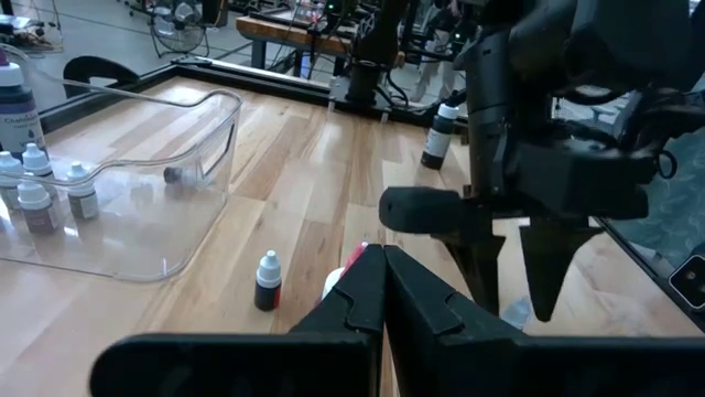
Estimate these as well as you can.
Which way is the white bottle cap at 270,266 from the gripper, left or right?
Left.
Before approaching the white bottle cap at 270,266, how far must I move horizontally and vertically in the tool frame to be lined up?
Left 7.1 cm, down 7.4 cm.
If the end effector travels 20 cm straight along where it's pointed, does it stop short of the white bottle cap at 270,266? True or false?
False.
